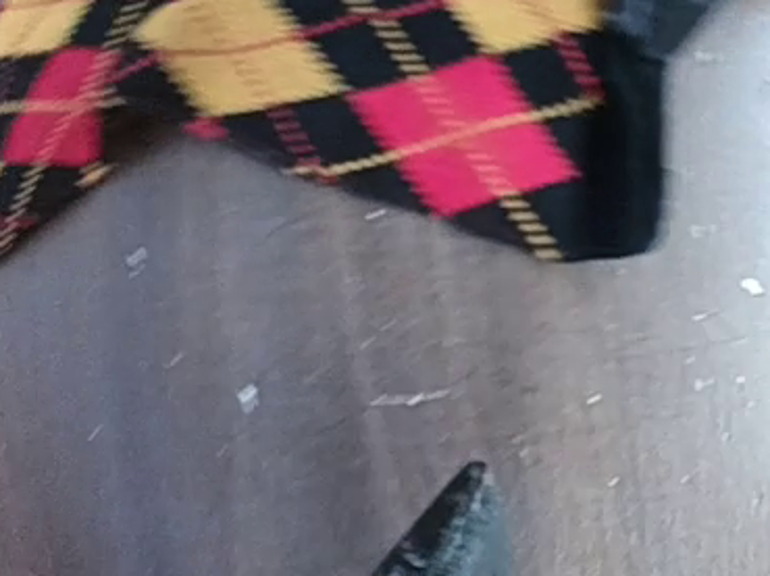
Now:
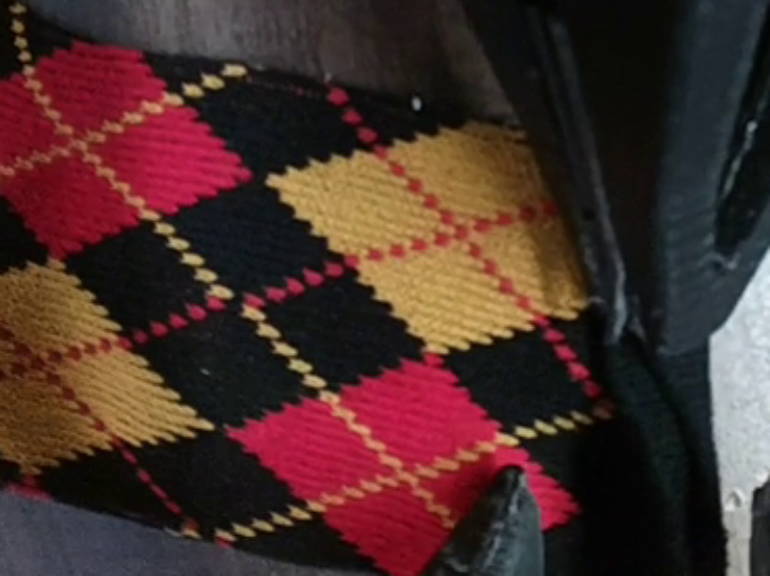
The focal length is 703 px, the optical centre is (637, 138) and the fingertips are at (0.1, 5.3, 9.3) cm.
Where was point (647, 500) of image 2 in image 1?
[621, 169]
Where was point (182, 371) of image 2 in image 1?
[323, 56]
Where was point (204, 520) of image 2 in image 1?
[311, 160]
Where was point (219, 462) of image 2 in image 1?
[333, 118]
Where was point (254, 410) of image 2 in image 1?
[365, 84]
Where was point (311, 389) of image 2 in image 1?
[403, 73]
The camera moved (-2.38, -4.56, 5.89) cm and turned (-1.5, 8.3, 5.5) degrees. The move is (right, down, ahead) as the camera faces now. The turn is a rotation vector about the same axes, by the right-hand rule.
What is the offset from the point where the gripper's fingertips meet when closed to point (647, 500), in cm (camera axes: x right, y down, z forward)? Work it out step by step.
In image 1: (621, 169)
Lens distortion: too large to triangulate
Depth ≈ 9.8 cm
Right of the camera ≈ 0.2 cm
Down from the camera ≈ 5.6 cm
Offset = (right, down, depth) - fingertips = (0.2, 5.6, 9.8) - (0.1, 5.3, 9.3) = (0.1, 0.3, 0.5) cm
Between the fingers? yes
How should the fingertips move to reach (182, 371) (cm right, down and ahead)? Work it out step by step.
In image 1: (323, 56)
Lens distortion: too large to triangulate
Depth ≈ 8.6 cm
Right of the camera ≈ -6.8 cm
Down from the camera ≈ 3.5 cm
Offset = (right, down, depth) - fingertips = (-6.8, 3.5, 8.6) - (0.1, 5.3, 9.3) = (-6.9, -1.8, -0.7) cm
Between the fingers? no
